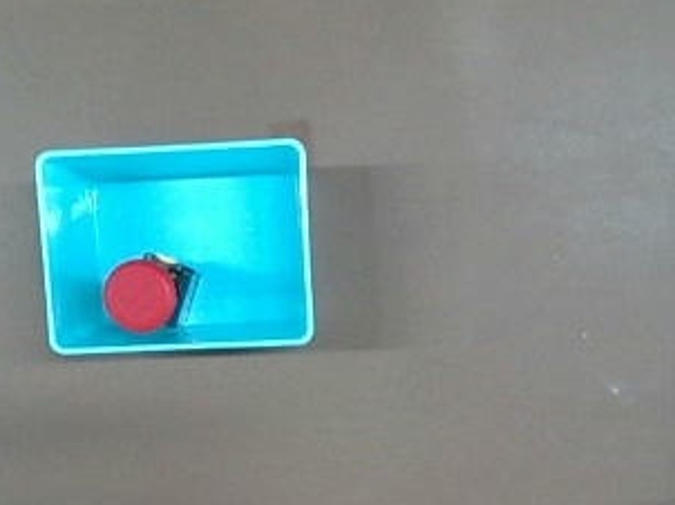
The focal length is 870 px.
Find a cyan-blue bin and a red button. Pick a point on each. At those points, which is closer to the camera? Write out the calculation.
Cyan-blue bin: pixel (220, 208), depth ≈ 53.3 cm
Red button: pixel (141, 291), depth ≈ 46.3 cm
Comparison: 46.3 < 53.3
Closer to the camera: red button
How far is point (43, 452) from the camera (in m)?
0.555
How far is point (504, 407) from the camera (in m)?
0.540
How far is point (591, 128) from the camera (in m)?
0.517
